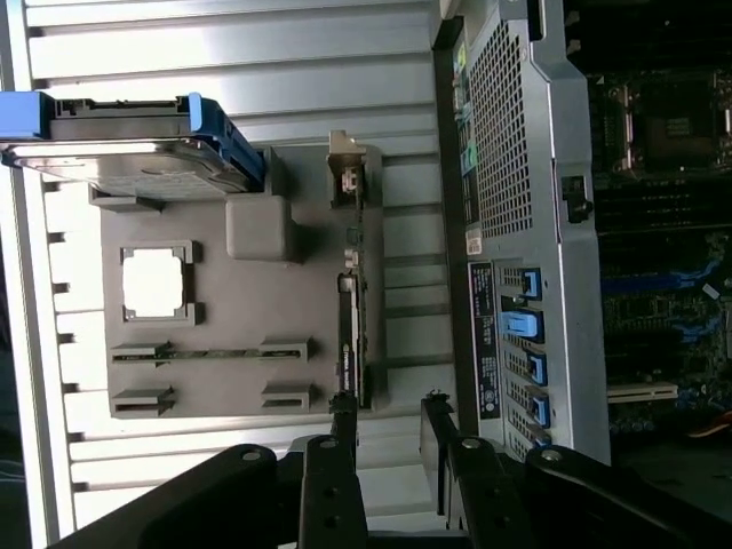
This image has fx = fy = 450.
> Of the two, the spot at (169, 144) and the spot at (42, 366), which one is farther back?
the spot at (42, 366)
> Which one is deeper in the image, the spot at (572, 376) or the spot at (651, 197)?
the spot at (651, 197)
> What is the distance between the spot at (178, 66) and the spot at (169, 144), measured point to point?
19.1 cm
